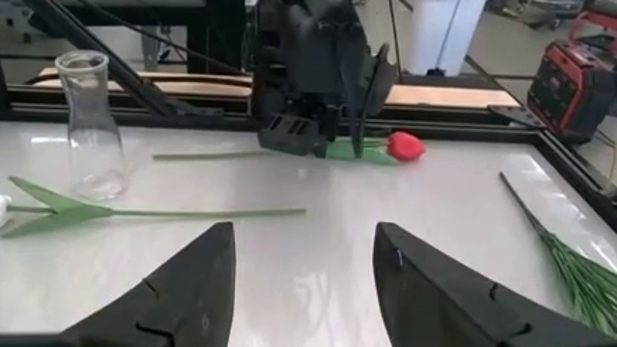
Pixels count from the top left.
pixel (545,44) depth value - 372.4 cm
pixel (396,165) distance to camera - 57.7 cm
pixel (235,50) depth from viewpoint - 94.8 cm
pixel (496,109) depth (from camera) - 69.2 cm
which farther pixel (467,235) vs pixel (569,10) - Pixel (569,10)
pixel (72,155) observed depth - 43.7 cm
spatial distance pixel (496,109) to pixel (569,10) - 403.1 cm
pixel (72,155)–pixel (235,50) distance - 57.1 cm
